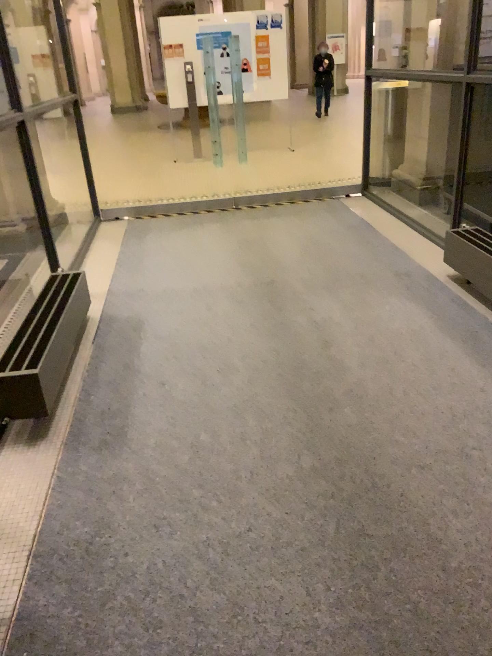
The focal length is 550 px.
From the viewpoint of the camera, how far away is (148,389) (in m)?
2.53

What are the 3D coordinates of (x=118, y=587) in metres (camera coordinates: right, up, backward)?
(-0.37, -0.77, -1.57)

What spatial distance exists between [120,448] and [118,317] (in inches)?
49.9

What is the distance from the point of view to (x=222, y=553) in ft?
5.43

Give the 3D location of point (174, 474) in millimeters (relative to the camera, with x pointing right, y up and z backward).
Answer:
(-258, -560, -1992)

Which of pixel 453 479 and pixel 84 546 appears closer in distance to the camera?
pixel 84 546

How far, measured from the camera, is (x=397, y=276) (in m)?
3.55

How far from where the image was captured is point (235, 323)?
309 centimetres

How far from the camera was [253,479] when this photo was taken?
1.94 metres

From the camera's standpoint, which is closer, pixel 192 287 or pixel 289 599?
pixel 289 599

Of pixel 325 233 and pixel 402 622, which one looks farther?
pixel 325 233

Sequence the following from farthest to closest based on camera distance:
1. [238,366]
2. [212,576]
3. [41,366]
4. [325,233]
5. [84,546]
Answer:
1. [325,233]
2. [238,366]
3. [41,366]
4. [84,546]
5. [212,576]

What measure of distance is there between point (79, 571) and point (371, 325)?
1.90m

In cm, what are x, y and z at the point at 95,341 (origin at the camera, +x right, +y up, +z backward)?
(-83, -11, -300)

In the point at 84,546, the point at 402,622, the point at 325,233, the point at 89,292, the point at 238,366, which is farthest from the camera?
the point at 325,233

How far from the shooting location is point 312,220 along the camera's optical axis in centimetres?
481

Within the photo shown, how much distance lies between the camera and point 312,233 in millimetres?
4500

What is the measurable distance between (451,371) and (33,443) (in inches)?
72.1

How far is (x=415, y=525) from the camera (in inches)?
66.6

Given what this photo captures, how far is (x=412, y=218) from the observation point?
4.64 metres

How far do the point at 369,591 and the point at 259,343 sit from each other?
1.51m

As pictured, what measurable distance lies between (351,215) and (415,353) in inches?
98.7

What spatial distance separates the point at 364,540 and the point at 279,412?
0.73m
